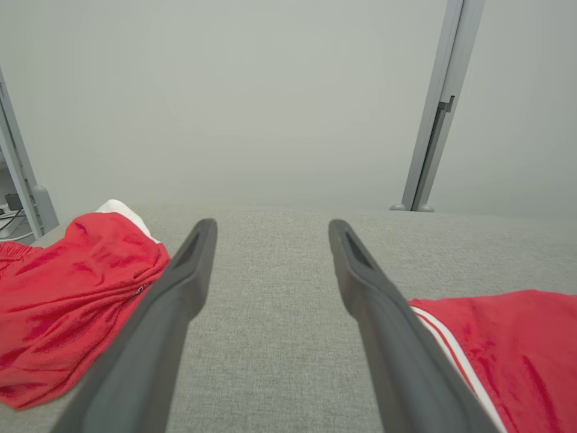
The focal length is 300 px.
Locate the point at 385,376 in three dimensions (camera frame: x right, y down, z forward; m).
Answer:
(0.020, 0.033, 0.062)

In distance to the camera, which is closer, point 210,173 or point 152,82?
point 152,82

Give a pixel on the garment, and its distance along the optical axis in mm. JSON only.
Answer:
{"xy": [546, 353], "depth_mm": 185}

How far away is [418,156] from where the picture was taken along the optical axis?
0.700m

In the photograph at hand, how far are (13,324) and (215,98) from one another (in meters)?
0.576

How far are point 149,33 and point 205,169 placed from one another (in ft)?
1.023

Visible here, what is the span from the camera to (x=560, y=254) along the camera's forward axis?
1.135 feet

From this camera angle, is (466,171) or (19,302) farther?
(466,171)

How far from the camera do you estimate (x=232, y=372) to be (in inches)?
8.25

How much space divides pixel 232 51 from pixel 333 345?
0.601 m

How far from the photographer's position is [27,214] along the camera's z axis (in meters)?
0.910

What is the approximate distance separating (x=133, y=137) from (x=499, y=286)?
2.492 ft

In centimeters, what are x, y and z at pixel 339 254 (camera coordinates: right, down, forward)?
(1.6, 1.2, 9.1)

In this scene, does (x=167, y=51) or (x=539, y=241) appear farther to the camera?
(x=167, y=51)

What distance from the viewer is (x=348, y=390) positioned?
0.201m

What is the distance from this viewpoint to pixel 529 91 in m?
0.616

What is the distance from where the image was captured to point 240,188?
0.753m

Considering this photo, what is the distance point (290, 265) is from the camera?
31.5 centimetres
